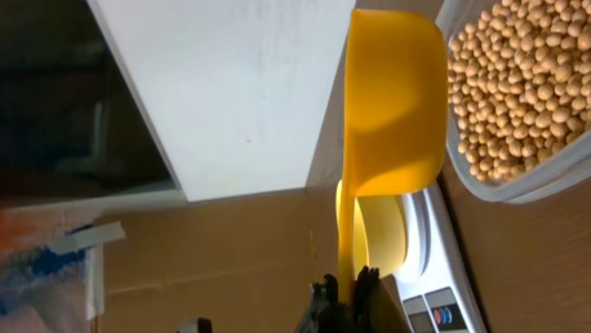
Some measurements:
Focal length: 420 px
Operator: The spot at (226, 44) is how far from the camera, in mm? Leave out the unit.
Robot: 669
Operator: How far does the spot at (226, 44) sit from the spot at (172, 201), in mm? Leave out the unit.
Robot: 694
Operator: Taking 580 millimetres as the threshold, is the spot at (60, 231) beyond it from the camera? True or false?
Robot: True
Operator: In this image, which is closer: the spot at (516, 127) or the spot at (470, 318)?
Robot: spot at (516, 127)
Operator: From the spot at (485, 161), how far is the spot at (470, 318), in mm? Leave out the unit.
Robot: 200
